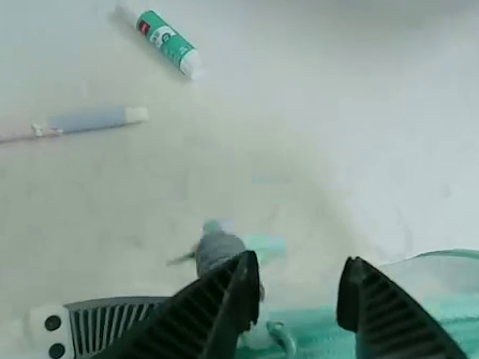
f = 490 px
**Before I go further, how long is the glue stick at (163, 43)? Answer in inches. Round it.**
3 in

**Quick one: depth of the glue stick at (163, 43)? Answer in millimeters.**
358 mm

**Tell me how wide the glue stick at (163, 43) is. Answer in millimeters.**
19 mm

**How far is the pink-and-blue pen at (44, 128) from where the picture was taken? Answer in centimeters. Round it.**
34 cm

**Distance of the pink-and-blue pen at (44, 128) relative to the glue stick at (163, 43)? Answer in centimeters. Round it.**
10 cm

